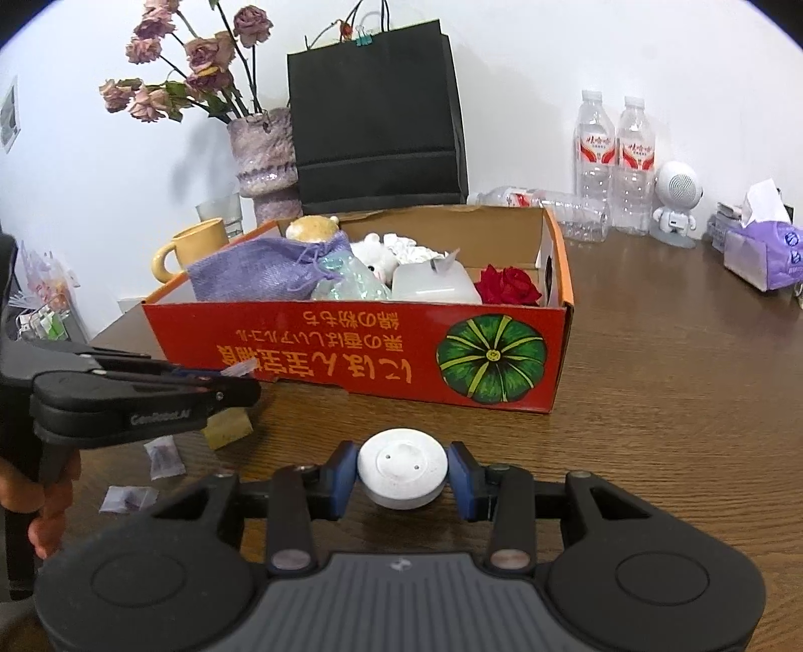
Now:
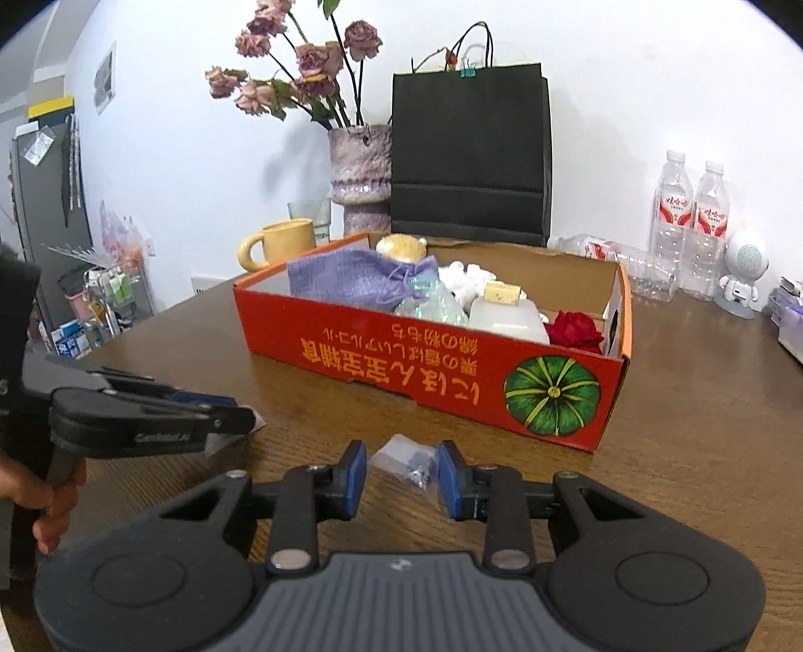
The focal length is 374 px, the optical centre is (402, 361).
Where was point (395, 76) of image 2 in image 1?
[289, 57]
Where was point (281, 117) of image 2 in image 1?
[178, 118]
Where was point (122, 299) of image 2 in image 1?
[56, 337]
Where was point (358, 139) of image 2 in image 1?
[257, 127]
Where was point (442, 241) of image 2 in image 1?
[354, 215]
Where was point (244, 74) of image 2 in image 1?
[137, 82]
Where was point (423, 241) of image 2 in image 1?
[334, 219]
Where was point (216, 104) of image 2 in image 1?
[113, 118]
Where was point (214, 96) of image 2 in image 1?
[110, 110]
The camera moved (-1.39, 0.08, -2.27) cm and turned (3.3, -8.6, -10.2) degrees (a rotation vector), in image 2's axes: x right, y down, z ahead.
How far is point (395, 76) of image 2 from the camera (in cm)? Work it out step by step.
Same point in image 1: (289, 57)
Lens distortion: too large to triangulate
Estimated depth ≈ 47.5 cm
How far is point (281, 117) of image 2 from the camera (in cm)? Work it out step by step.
Same point in image 1: (178, 118)
Lens distortion: too large to triangulate
Estimated depth ≈ 53.7 cm
